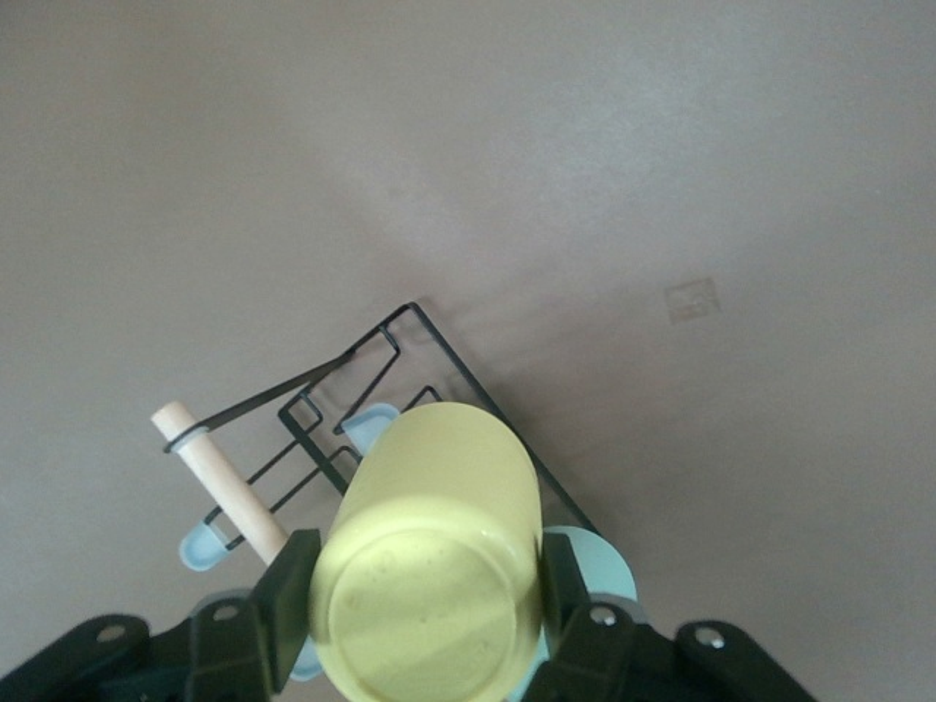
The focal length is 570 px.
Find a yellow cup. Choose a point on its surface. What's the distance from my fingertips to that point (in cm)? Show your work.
Where the fingertips would meet: pixel (434, 559), depth ≈ 16.4 cm
Yellow cup: pixel (424, 603), depth ≈ 13.0 cm
Ahead = object depth − fingertip depth = 13.0 − 16.4 = -3.4 cm
Right of the fingertips ≈ 0.0 cm
Down from the fingertips ≈ -0.2 cm
Straight-line distance = √(ahead² + right² + down²) = √((-3.4)² + 0.0² + (-0.2)²) = 3.4 cm
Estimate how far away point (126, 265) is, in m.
0.411
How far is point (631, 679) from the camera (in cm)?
10.3
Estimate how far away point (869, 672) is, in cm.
36.8
